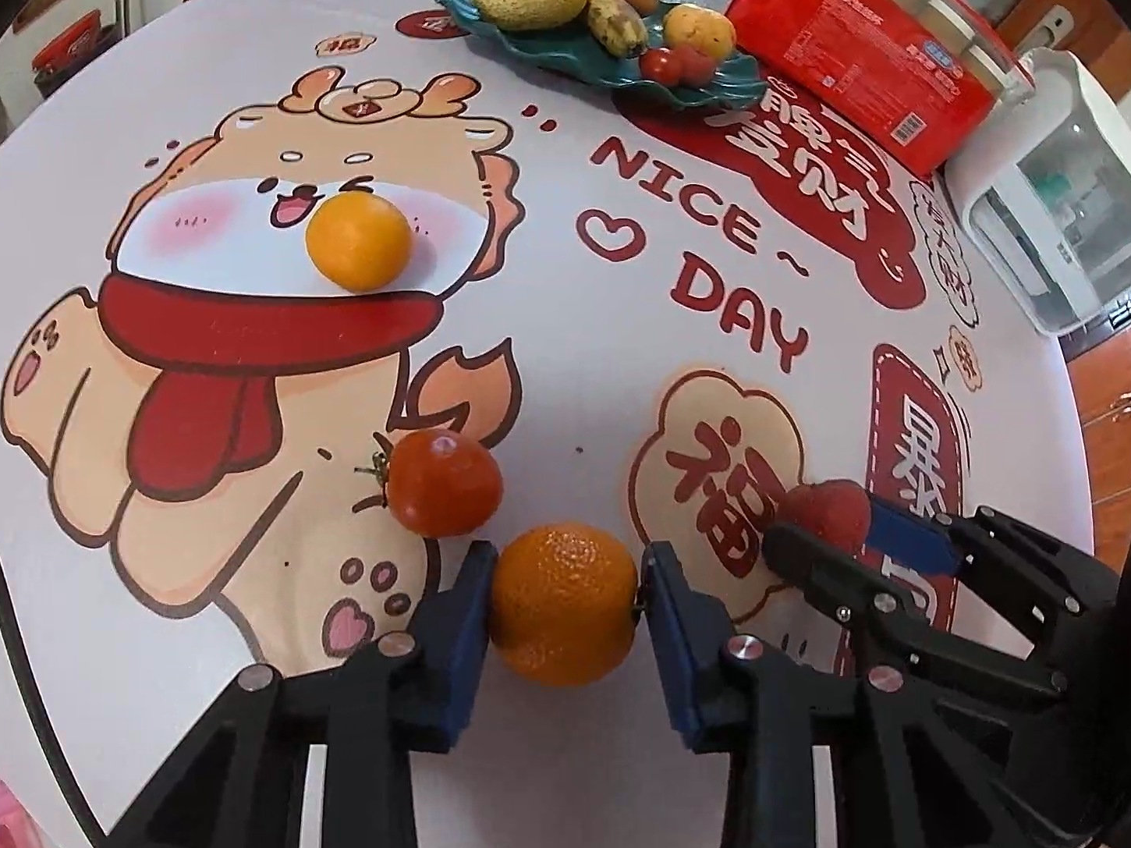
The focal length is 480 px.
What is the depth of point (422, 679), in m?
0.07
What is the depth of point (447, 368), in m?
0.15
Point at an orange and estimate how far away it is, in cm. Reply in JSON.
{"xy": [563, 587], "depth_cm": 9.4}
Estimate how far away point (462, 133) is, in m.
0.19
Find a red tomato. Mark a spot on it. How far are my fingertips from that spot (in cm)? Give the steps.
Where the fingertips would meet: at (561, 560), depth ≈ 13.1 cm
Red tomato: at (441, 489), depth ≈ 11.3 cm
Ahead = object depth - fingertip depth = 11.3 - 13.1 = -1.8 cm
Right of the fingertips ≈ -2.9 cm
Down from the fingertips ≈ -2.2 cm
Straight-line distance = √(ahead² + right² + down²) = √((-1.8)² + (-2.9)² + (-2.2)²) = 4.1 cm
